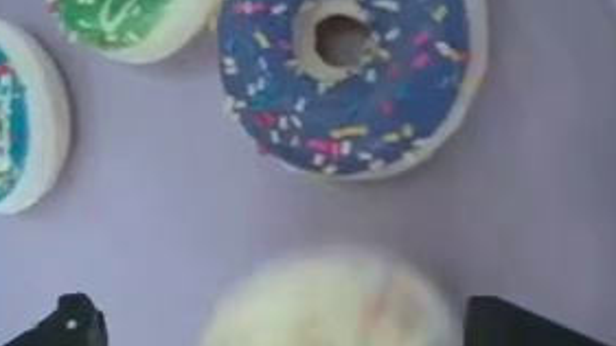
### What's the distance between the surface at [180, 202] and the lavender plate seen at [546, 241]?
3.0 inches

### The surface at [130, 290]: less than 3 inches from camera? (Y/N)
N

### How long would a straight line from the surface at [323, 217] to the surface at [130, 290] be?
2.2 inches

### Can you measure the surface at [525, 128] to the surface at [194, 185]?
2.8 inches

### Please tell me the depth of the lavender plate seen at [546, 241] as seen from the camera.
4.8 inches

